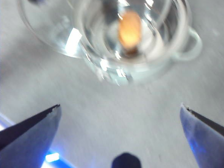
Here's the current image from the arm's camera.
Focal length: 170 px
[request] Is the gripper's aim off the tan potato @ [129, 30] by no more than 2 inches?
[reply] Yes
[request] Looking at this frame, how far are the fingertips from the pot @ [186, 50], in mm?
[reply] 395 millimeters
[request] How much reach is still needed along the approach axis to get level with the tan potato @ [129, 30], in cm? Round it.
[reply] 28 centimeters
